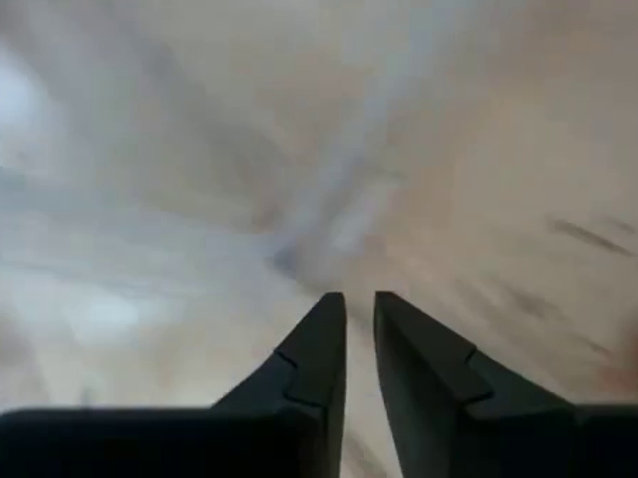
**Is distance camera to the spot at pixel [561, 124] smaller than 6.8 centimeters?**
No

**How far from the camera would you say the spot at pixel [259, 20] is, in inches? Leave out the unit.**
7.1

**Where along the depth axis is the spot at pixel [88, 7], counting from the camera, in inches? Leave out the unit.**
10.7

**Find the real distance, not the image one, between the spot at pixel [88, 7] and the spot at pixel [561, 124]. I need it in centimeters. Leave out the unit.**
27.5

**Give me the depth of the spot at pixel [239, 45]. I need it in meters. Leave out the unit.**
0.187

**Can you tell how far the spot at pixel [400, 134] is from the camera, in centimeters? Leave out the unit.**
14.1

